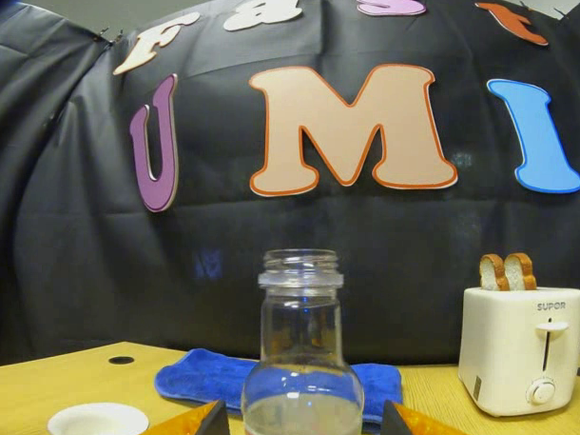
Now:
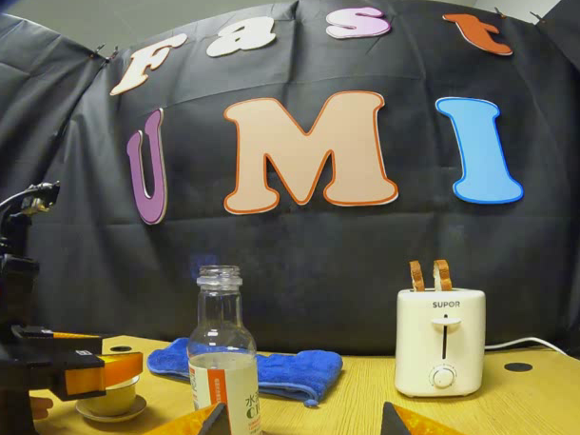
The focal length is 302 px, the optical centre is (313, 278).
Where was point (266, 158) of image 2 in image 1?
[302, 131]
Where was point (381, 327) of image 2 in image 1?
[437, 331]
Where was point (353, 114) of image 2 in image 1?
[401, 88]
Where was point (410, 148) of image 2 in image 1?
[465, 128]
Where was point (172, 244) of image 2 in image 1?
[182, 234]
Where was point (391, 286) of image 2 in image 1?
[450, 285]
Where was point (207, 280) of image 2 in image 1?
[278, 279]
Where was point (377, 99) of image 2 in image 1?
[426, 74]
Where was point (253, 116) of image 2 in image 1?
[284, 85]
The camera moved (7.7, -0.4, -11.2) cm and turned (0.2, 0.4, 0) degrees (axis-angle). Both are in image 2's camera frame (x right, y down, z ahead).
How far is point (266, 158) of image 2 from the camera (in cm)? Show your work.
In image 1: (302, 131)
Lens distortion: too large to triangulate
Depth ≈ 61.8 cm
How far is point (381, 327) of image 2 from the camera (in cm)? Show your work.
In image 1: (437, 331)
Lens distortion: too large to triangulate
Depth ≈ 60.4 cm
